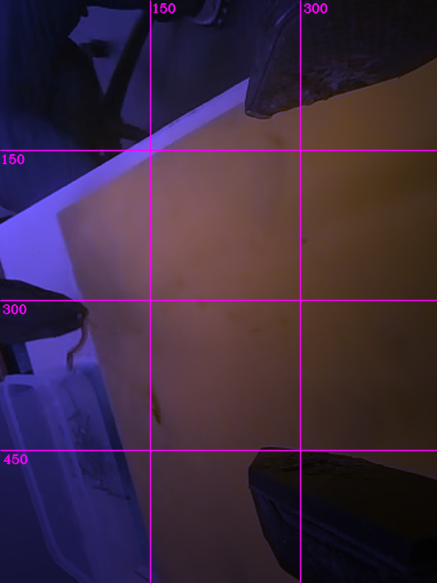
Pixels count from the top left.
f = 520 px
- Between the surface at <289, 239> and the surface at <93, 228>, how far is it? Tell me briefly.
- Approximately 181mm.
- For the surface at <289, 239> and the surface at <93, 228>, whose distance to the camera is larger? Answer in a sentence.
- I'd go with the surface at <93, 228>.
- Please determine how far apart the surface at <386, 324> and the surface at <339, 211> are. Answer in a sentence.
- My estimate is 46mm.
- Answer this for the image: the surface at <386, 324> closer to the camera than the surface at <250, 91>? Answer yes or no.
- No.
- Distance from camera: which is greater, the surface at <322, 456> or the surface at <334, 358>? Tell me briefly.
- Looks like the surface at <334, 358>.
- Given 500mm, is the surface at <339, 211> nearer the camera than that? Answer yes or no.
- Yes.
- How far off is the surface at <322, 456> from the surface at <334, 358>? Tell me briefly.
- About 126mm.
